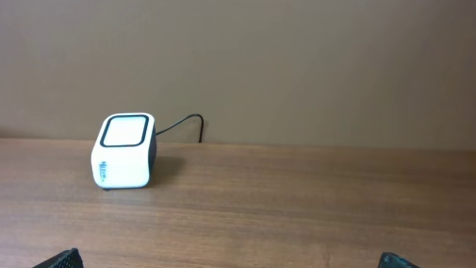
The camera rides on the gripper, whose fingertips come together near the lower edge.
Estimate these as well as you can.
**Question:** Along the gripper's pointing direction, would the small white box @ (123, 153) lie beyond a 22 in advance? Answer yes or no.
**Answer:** No

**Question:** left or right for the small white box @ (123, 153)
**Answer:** That's left.

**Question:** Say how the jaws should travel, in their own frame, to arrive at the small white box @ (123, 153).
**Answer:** Move the gripper 6.5 in to the left, 4.9 in down and 14.0 in forward.

